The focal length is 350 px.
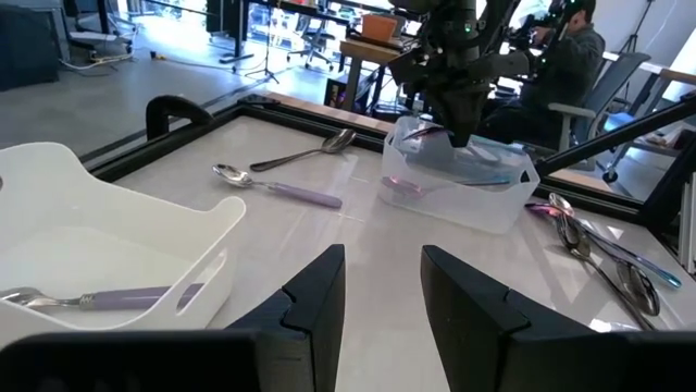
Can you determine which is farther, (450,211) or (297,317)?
(450,211)

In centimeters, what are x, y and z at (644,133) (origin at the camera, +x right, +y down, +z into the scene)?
(43.5, -9.8, 51.8)

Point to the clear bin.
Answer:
(511,194)

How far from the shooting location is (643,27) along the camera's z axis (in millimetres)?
3413

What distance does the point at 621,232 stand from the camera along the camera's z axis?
54.6 cm

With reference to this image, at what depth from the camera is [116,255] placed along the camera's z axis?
30.0 cm

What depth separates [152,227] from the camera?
0.300 metres

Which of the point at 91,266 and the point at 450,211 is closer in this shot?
the point at 91,266

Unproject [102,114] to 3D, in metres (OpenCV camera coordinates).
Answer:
(-1.593, -0.541, 2.234)

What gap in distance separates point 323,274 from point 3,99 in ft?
9.975

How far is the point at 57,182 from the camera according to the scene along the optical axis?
29.2 centimetres

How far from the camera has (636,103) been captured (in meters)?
3.699

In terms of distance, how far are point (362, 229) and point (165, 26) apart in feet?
15.021

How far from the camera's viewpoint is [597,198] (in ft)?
2.021

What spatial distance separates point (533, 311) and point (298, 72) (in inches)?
161.13

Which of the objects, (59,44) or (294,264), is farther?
(59,44)

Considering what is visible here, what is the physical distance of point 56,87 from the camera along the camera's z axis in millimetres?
2454

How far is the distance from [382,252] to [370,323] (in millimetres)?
101
